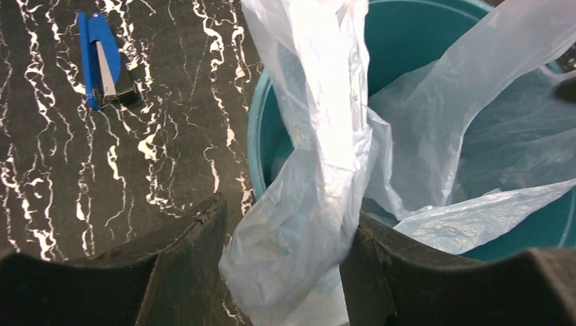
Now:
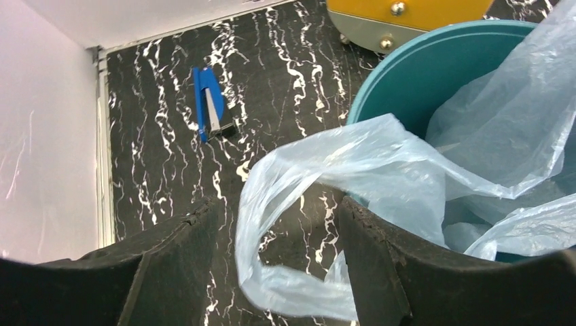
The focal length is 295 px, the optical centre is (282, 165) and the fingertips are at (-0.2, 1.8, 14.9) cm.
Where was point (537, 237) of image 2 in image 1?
[439, 239]
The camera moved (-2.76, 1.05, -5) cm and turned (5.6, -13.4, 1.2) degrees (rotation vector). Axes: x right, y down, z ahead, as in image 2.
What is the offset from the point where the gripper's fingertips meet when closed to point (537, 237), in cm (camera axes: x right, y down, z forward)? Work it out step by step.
Match in image 1: (439, 239)
Lens distortion: small
Corrected for the turn = (439, 239) rotated by (-5.6, 13.4, -1.2) degrees = (552, 282)
Disparity in y = 282 - 237 = 45 px
Pixels from centre = 282 - 165 = 117 px
Depth = (focal length * move down - pixels from centre * move ahead) / disparity = (295 * 1.05 - 117 * (-5)) / 45 = (309.75 - (-585)) / 45 = 894.75 / 45 = 19.9 cm
Right of the camera ≈ 17.5 cm
Down from the camera ≈ 4.9 cm
Offset = (right, down, depth) - fingertips = (17.5, 4.9, 19.9) - (-0.2, 1.8, 14.9) = (17.7, 3.1, 5.0) cm
Between the fingers? no
